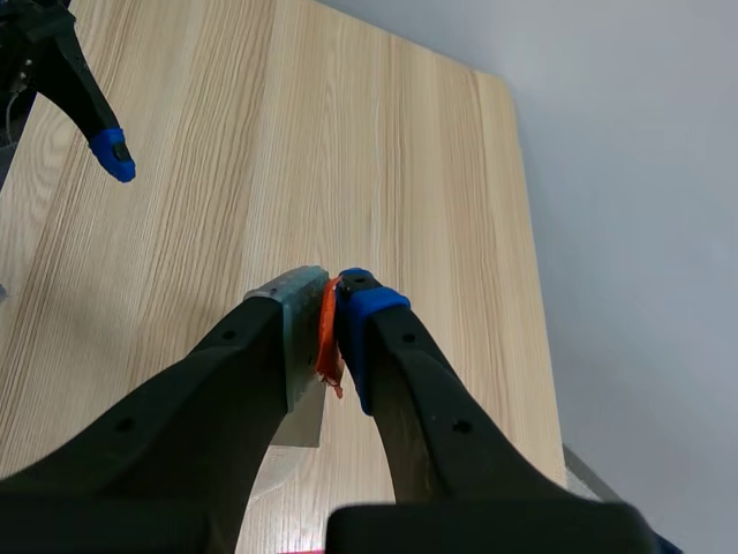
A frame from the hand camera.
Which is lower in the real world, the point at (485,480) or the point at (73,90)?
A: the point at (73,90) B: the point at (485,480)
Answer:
A: the point at (73,90)
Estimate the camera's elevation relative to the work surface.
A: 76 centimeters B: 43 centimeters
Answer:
B: 43 centimeters
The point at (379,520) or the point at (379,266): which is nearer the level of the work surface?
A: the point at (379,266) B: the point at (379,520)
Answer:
A: the point at (379,266)
